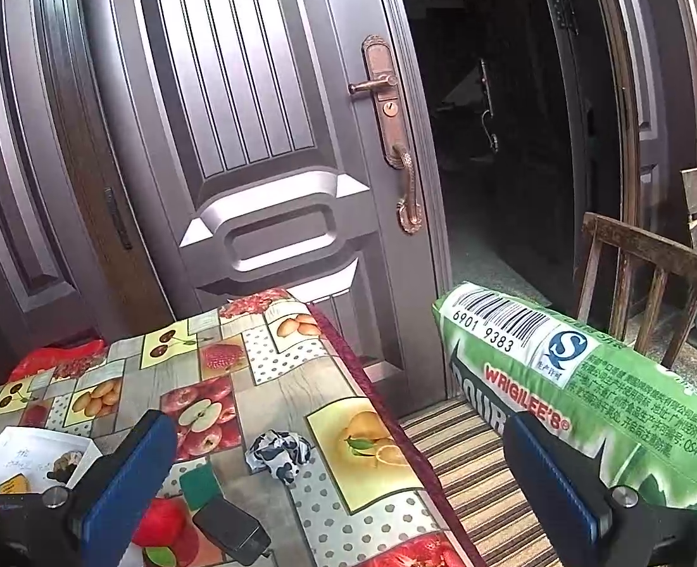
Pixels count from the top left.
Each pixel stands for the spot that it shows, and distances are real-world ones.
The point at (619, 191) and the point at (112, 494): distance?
1640 mm
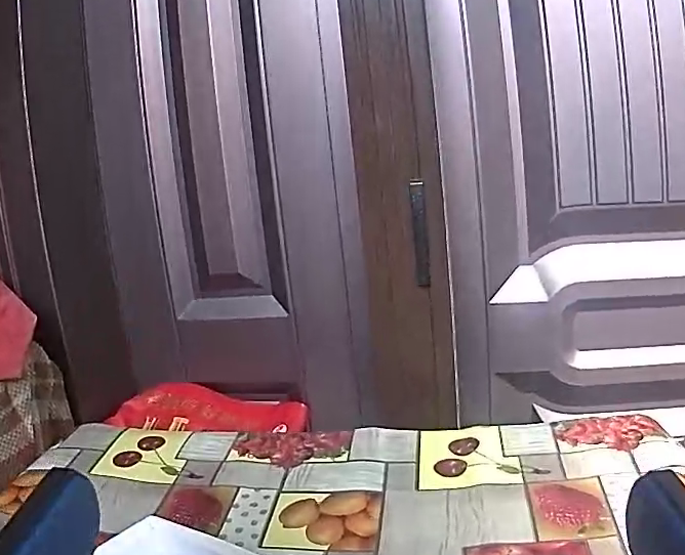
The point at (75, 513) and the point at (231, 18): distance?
997 mm
